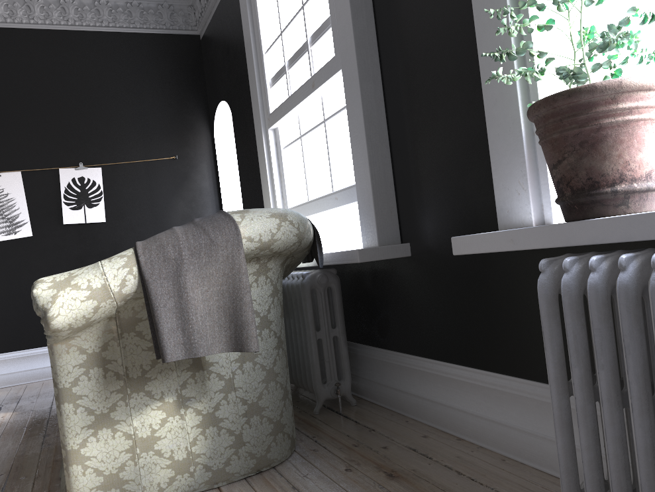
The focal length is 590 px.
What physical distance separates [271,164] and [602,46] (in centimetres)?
322

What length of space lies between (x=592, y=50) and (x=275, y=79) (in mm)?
3016

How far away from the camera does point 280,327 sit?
2.73 meters

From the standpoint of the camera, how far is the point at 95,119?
6.18m

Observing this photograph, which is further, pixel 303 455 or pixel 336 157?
pixel 336 157

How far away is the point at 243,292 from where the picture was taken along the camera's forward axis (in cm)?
226

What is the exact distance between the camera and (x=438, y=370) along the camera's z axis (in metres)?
2.81

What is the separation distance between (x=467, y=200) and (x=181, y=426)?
1507 mm

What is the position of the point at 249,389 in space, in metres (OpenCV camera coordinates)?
(-0.33, 0.61, 2.50)

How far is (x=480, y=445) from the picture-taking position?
8.26ft

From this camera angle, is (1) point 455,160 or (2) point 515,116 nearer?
(2) point 515,116

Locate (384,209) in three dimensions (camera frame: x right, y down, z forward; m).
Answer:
(0.29, -0.18, 3.01)

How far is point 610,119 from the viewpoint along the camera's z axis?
1.50 metres

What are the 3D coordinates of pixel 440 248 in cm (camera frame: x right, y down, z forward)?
(53, 1, 272)

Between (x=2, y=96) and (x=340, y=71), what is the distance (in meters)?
4.20

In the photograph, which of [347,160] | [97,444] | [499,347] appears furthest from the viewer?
[347,160]

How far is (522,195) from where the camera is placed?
1.99m

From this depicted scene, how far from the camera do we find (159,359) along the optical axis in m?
2.33

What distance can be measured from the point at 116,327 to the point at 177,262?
37 cm

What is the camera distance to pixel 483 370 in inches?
98.8

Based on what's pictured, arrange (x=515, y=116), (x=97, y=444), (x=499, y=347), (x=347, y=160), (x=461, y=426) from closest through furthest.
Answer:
(x=515, y=116)
(x=97, y=444)
(x=499, y=347)
(x=461, y=426)
(x=347, y=160)

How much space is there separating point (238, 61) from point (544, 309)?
446cm
